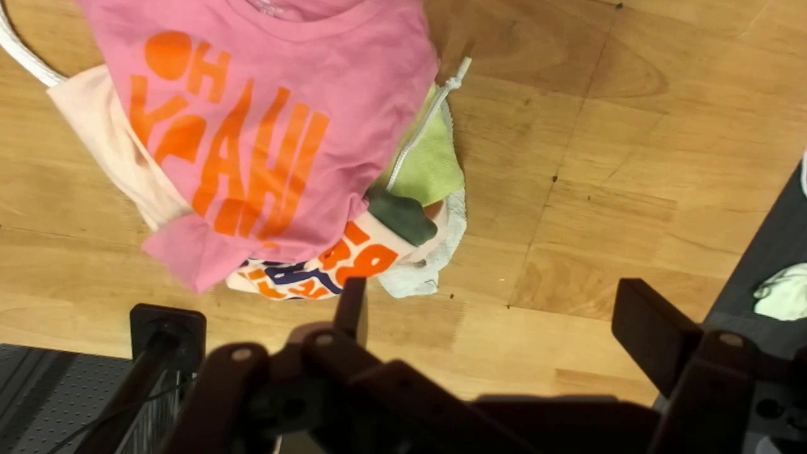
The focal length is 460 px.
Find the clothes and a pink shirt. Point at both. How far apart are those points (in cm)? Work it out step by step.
Clothes: pixel (271, 145), depth ≈ 33.9 cm
Pink shirt: pixel (365, 94), depth ≈ 32.3 cm
Offset in the image plane ≈ 7.8 cm
Depth offset = 33.9 - 32.3 = 1.6 cm
Distance = √(offset in the image plane² + depth offset²) = √(7.8² + 1.6²) = 8.0 cm
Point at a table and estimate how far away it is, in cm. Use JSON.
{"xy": [599, 208], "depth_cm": 46.4}
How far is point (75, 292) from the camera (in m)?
0.490
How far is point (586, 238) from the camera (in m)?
0.479
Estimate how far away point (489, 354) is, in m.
0.546
